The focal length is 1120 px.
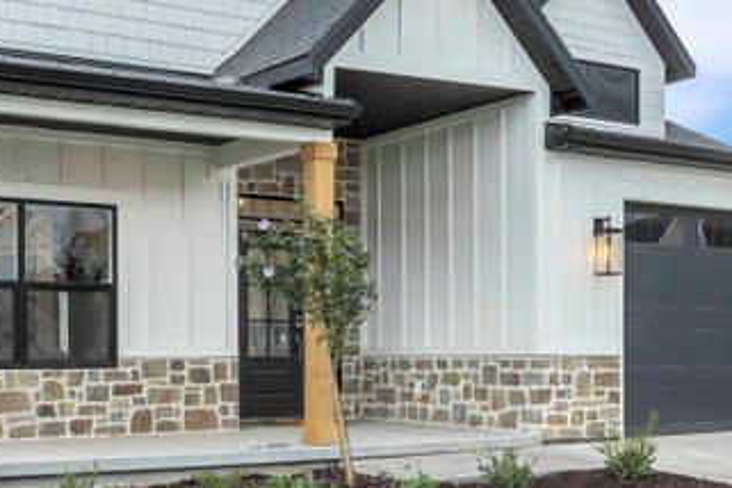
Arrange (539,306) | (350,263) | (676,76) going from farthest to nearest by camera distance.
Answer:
(676,76)
(539,306)
(350,263)

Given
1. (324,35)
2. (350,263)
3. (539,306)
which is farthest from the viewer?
(539,306)

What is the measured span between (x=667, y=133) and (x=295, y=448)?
8281 millimetres

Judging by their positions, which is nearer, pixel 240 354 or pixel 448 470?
pixel 448 470

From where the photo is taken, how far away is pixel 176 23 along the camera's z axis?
10.5m

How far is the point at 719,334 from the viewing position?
12.5m

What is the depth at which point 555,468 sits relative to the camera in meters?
9.15

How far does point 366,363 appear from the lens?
42.3 feet

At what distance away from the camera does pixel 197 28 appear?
10.6 metres

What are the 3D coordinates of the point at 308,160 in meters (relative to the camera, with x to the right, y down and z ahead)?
(-0.47, -0.69, 9.24)

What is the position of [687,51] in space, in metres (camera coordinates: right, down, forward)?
(4.10, -2.47, 14.47)

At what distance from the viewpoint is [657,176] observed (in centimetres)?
1197

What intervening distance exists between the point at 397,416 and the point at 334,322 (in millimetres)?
4969

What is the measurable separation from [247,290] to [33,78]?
439 centimetres

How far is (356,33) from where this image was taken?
32.3ft

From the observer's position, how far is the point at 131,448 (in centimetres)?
875

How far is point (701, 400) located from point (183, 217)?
5.92 m

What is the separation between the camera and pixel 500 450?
32.6 ft

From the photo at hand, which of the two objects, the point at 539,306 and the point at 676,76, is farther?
the point at 676,76

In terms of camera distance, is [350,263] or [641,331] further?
[641,331]

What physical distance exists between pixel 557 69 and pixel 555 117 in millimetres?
1415

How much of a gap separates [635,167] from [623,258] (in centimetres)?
97

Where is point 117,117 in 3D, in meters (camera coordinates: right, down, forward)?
(-1.90, -0.96, 8.39)
